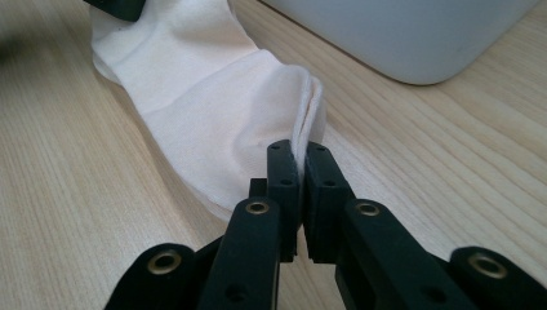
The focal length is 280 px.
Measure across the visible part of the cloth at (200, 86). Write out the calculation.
True size ≈ 7.5 cm
Edge pixels: (148, 127), (255, 45)
Apparent size = √((255 − 148)² + (127 − 45)²) = 135 px
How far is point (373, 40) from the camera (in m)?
0.15
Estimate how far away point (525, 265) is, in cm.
10.8
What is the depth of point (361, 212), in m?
0.07
